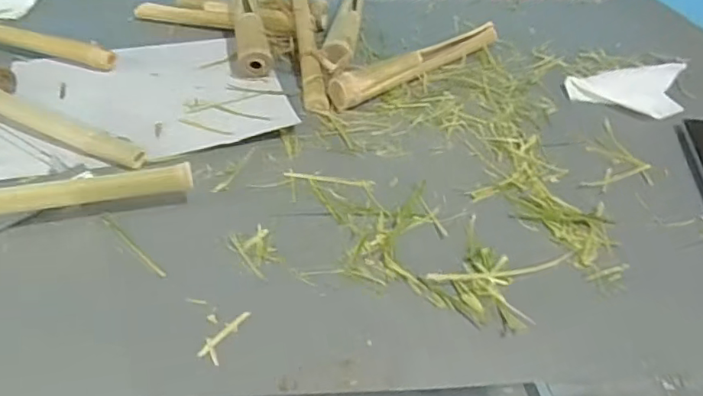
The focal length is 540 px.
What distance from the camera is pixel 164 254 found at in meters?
0.380

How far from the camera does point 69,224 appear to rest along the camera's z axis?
0.403 meters

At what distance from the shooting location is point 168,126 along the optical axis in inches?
20.19

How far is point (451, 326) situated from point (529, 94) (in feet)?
1.144

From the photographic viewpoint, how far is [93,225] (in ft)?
1.318

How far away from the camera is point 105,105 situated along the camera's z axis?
0.543 meters

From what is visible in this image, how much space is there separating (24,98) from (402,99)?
0.381 metres

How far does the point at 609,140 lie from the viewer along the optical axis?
0.524m

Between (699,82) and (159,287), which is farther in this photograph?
(699,82)

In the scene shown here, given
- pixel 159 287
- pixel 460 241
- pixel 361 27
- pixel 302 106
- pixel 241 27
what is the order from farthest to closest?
pixel 361 27, pixel 241 27, pixel 302 106, pixel 460 241, pixel 159 287

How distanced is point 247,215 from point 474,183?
0.636 ft

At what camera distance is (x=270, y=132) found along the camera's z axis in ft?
1.662

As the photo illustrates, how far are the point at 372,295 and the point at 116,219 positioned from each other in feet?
0.676

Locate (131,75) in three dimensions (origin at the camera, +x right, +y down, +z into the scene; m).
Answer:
(-0.243, -0.135, 0.591)

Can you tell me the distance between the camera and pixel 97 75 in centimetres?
58.9

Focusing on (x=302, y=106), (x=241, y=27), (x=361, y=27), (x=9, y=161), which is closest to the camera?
(x=9, y=161)

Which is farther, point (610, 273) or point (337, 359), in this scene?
point (610, 273)

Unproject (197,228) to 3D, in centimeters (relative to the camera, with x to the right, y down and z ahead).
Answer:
(-11.6, 2.3, 40.3)

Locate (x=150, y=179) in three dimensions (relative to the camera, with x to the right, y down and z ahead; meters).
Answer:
(-0.151, -0.014, 0.405)

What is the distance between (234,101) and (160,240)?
0.698 ft

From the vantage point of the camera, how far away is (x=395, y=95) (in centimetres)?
57.5

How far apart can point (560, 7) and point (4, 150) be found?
0.742 m

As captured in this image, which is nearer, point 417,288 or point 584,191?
point 417,288
